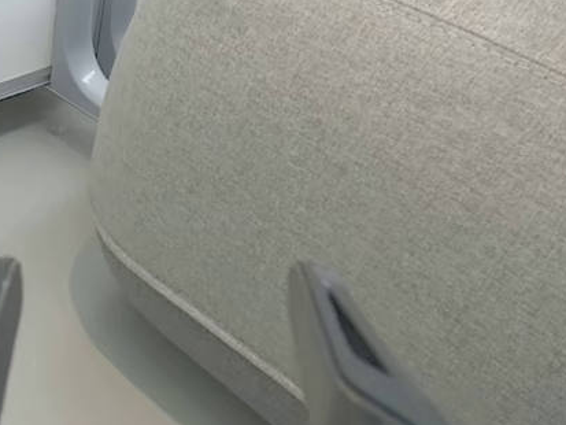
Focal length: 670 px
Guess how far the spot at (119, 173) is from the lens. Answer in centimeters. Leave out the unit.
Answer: 41.7
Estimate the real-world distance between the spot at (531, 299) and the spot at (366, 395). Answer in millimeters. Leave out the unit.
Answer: 246
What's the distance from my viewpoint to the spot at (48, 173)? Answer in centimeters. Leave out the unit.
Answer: 65.9
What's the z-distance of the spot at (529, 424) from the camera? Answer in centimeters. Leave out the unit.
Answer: 32.8
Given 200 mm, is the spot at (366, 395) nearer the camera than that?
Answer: yes
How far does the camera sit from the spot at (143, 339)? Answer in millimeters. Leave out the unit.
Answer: 536
